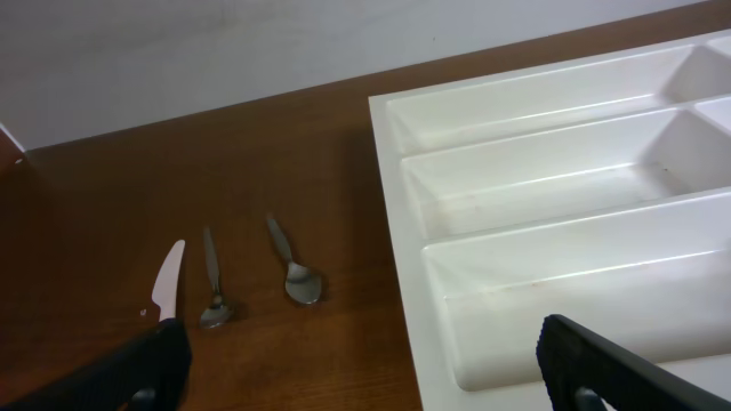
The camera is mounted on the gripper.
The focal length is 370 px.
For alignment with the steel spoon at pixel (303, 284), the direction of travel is left.
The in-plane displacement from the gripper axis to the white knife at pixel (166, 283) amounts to 177 millimetres left and 132 millimetres down.
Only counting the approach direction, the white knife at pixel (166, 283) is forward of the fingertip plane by 191 millimetres.
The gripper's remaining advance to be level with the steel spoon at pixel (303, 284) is 169 millimetres.
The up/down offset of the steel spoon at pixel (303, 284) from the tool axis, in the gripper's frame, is 115 millimetres down.
